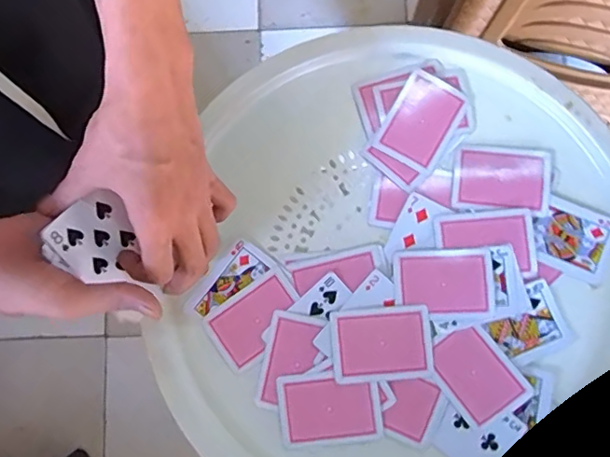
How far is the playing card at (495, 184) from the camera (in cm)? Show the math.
Endpoints: (453, 175), (550, 184)
Real span: about 8.9 cm
Span in the image = sqrt((550 - 453)^2 + (184 - 175)^2) = 97 px
Focal length: about 520 px
Depth = focal length * real span / span in the image = 520 * 8.9 / 97 = 47.7 cm
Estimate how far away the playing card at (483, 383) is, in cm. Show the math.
Endpoints: (445, 335), (504, 412)
Real span: about 8.4 cm
Span in the image = sqrt((504 - 445)^2 + (412 - 335)^2) = 97 px
Depth = focal length * real span / span in the image = 520 * 8.4 / 97 = 45.0 cm
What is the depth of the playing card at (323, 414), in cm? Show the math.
Endpoints: (278, 410), (380, 410)
Real span: about 8.7 cm
Span in the image = 380 - 278 = 102 px
Depth = focal length * real span / span in the image = 520 * 8.7 / 102 = 44.4 cm
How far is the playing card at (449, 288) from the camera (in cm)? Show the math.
Endpoints: (394, 283), (493, 283)
Real span: about 8.8 cm
Span in the image = 493 - 394 = 99 px
Depth = focal length * real span / span in the image = 520 * 8.8 / 99 = 46.2 cm
